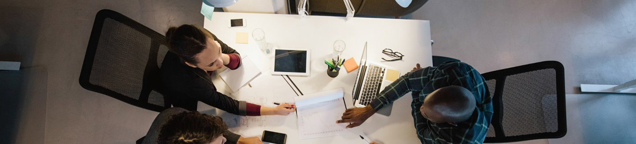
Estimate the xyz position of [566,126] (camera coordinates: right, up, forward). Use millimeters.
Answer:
(1160, -256, 1304)

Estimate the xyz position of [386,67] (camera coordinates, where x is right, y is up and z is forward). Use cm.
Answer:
(40, 3, 162)

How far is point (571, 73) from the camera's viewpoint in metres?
2.51

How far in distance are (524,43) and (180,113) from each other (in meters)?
2.90

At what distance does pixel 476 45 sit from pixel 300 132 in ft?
6.47

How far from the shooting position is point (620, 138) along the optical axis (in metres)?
2.34

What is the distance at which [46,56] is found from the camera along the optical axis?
243 cm

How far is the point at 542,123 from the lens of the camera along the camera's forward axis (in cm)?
136

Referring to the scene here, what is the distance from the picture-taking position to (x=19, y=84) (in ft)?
7.64

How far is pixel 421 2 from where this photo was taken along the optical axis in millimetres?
1989

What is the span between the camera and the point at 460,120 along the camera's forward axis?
1227 millimetres

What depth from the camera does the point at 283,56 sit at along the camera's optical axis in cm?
165

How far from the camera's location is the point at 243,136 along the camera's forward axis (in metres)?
1.53

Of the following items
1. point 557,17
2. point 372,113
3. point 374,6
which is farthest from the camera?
point 557,17

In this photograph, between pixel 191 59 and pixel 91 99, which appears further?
pixel 91 99

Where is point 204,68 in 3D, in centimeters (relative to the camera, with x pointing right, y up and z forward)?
(-57, 2, 140)

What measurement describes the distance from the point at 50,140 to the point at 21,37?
0.99 meters

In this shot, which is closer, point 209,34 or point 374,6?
point 209,34

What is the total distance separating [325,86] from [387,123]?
0.41m

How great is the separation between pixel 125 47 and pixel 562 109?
2.06 meters

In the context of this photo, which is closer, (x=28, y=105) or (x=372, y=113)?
(x=372, y=113)

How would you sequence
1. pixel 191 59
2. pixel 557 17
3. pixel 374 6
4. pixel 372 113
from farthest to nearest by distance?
pixel 557 17
pixel 374 6
pixel 372 113
pixel 191 59

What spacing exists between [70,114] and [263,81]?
74.5 inches
